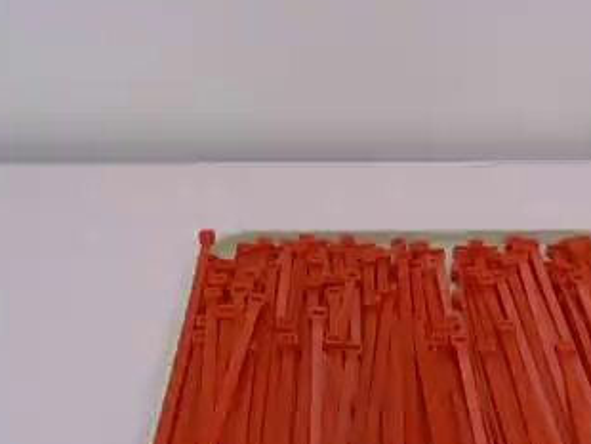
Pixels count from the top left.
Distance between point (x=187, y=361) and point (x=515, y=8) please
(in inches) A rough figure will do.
around 14 inches

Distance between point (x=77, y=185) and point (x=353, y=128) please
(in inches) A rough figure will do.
around 8 inches

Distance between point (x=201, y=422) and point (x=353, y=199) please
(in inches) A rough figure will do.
around 9 inches

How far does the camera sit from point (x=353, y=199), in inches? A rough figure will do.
around 20 inches

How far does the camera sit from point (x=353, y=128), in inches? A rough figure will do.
around 23 inches

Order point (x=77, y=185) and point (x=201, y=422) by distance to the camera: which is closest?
point (x=201, y=422)

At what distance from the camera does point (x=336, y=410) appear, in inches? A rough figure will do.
around 13 inches

